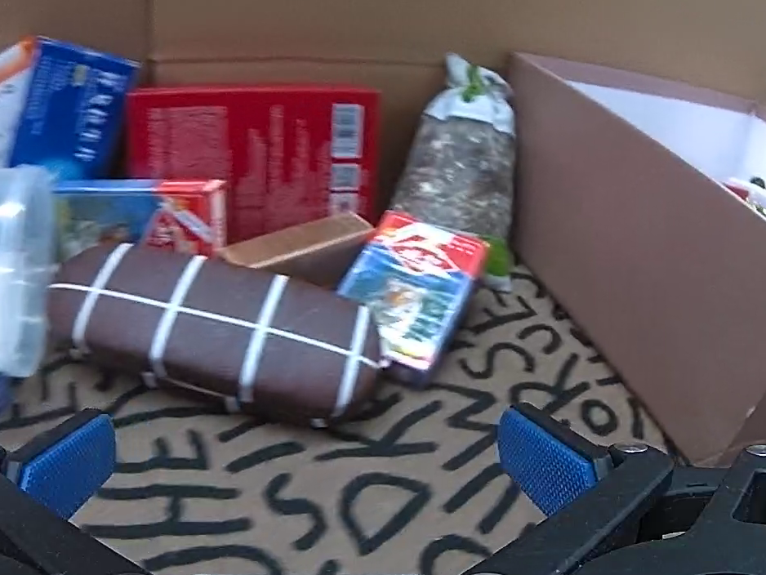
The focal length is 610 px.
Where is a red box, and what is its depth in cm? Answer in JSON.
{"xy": [295, 152], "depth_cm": 33.0}
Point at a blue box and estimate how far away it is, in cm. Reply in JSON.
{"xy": [69, 130], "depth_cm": 30.3}
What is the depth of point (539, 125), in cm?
35.1
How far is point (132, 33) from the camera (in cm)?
31.8
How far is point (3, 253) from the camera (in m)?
0.207
